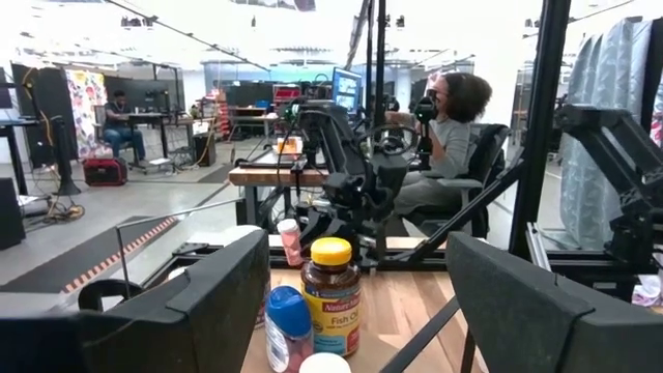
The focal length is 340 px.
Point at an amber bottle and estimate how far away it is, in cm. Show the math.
Position in the image: (332, 295)
Endpoints: (304, 296), (360, 297)
Apparent span = sqrt((360 - 304)^2 + (297 - 296)^2) = 56 px
Actual span: about 6.5 cm
Depth = focal length * actual span / apparent span = 340 * 6.5 / 56 = 39.5 cm
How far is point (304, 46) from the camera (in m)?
5.023
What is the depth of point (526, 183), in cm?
64.0
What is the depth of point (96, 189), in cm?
433.8
